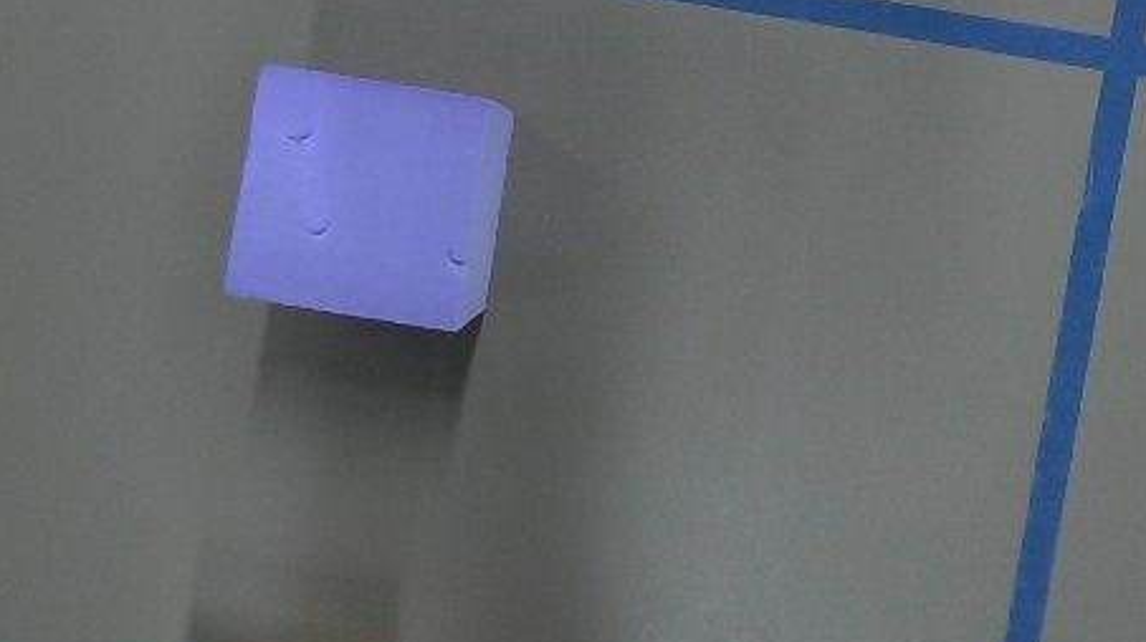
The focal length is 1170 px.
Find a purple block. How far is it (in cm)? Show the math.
Location: (373, 180)
Edge pixels: (351, 315), (389, 83)
Apparent span = √((389 − 351)² + (315 − 83)²) = 235 px
True span ≈ 6.0 cm
Depth = focal length × true span / apparent span = 1170 × 6.0 / 235 = 29.9 cm
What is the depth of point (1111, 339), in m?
0.343
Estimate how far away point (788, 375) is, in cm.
34.8
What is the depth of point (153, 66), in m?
0.362
